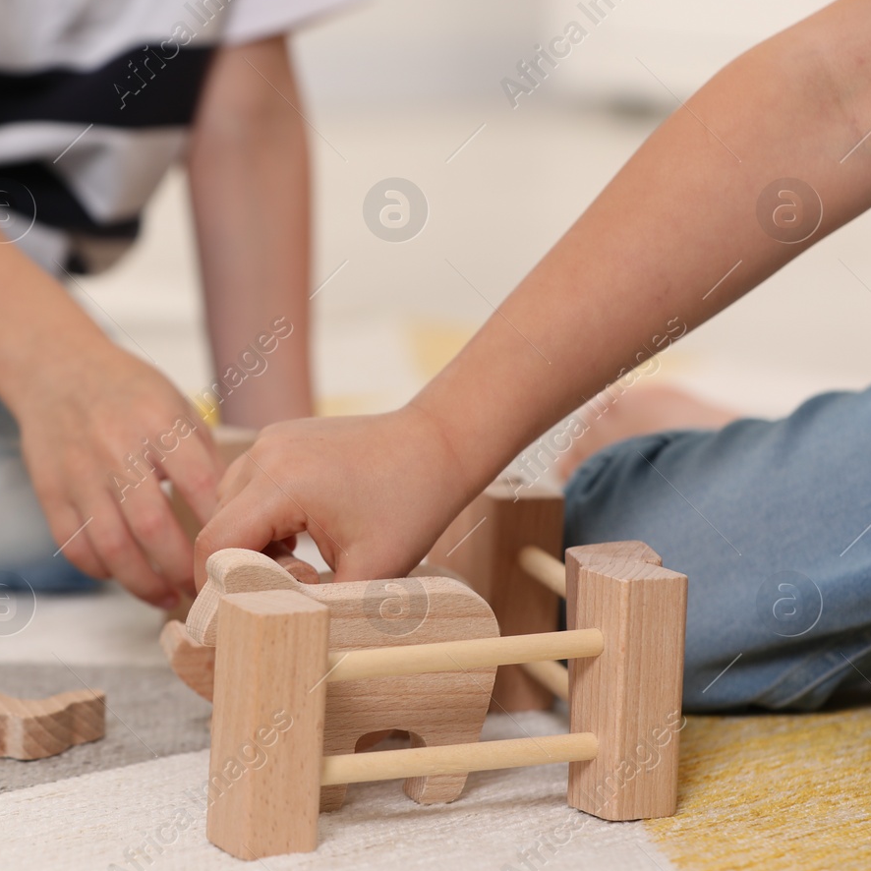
> Depth of the wooden fence toy at pixel (x=428, y=688) from the viewer?
Approximately 561 mm.
> Depth of the wooden rail at pixel (x=458, y=758) from the viewer?
Approximately 543 mm.
> Depth of the small wooden block at pixel (x=269, y=725) from the viewer?
Approximately 518 mm.
> Which of the two, the wooden fence toy at pixel (x=428, y=688) or the small wooden block at pixel (x=269, y=725), is bigger when measured along its longest axis?
The wooden fence toy.
> Ignore everything else; how wide is the small wooden block at pixel (x=269, y=725)?
Approximately 27 mm.
